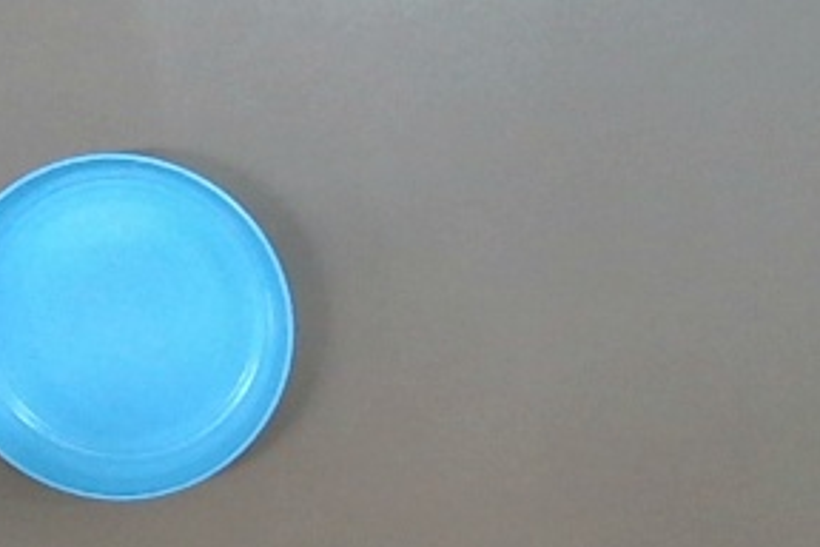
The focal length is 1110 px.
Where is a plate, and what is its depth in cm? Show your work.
Position in the image: (115, 297)
Edges: (115, 155), (115, 497)
Apparent span = 497 - 155 = 342 px
Real span: about 19.7 cm
Depth = focal length * real span / apparent span = 1110 * 19.7 / 342 = 63.9 cm
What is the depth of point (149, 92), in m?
0.61
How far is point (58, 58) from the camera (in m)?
0.61
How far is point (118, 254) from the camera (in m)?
0.62
